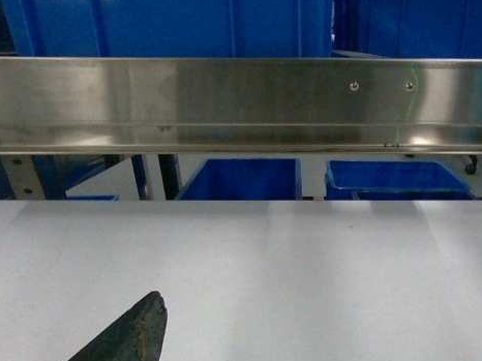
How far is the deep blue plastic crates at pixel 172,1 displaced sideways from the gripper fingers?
For the deep blue plastic crates at pixel 172,1: 5.2 in to the left.

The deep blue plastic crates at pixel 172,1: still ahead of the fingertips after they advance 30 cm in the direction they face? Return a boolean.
true

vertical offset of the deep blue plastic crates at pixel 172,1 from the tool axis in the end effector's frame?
The up/down move of the end effector in its own frame that lines it up with the deep blue plastic crates at pixel 172,1 is 1.7 in up.

